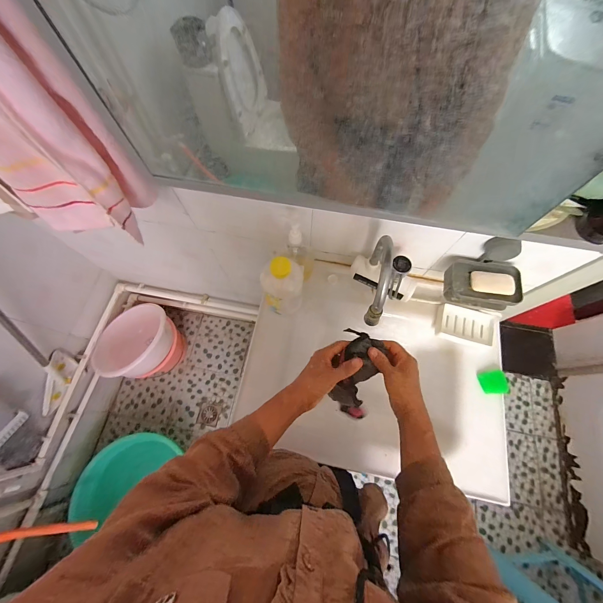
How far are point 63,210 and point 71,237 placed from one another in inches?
28.54

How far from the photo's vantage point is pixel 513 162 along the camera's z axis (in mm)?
1208

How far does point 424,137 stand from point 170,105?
5.537 ft

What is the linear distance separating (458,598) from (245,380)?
1.528 feet

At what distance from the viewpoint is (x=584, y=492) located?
1.120 metres

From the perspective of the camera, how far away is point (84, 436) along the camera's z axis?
121.9cm

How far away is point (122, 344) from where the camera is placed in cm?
123.5

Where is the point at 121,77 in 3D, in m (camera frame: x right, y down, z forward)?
(-0.772, -0.960, 1.144)

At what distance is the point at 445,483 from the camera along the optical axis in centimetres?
36.9

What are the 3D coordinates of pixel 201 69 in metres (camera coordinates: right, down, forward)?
(-0.510, -1.187, 1.368)

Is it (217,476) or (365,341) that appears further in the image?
(365,341)

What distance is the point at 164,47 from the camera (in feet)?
4.005

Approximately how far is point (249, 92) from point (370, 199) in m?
1.664

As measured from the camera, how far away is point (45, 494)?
3.483 feet

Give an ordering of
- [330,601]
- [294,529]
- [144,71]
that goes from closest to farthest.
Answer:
[330,601], [294,529], [144,71]

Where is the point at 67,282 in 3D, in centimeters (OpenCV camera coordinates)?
(-90.7, -7.5, 103.7)

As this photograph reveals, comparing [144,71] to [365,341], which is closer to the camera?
[365,341]

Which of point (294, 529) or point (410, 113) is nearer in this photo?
point (410, 113)

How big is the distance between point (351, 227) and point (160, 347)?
94.1 cm

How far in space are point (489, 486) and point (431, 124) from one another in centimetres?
66.2

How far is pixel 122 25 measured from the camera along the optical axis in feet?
3.335

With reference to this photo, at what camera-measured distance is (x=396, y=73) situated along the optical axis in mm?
194

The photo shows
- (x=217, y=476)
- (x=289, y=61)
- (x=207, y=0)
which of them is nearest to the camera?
(x=217, y=476)
